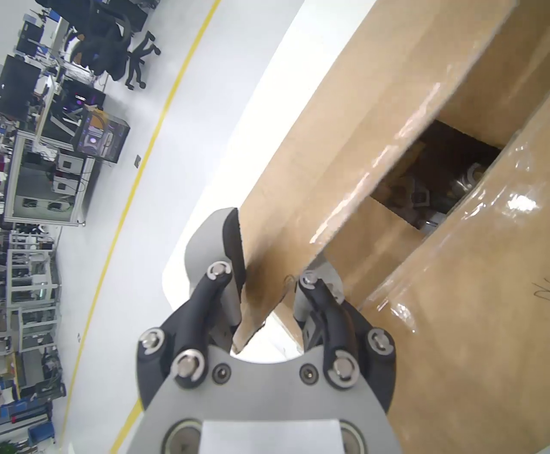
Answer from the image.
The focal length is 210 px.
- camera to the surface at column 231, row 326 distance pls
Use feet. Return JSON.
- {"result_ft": 0.3}
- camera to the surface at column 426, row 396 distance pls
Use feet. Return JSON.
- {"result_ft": 0.4}
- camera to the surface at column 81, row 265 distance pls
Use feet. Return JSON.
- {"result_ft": 7.8}
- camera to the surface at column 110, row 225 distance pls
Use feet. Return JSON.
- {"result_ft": 6.6}
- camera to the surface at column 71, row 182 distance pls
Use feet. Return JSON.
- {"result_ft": 7.5}
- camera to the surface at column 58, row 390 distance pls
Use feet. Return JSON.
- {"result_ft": 8.8}
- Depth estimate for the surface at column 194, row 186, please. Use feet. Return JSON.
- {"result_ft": 4.5}
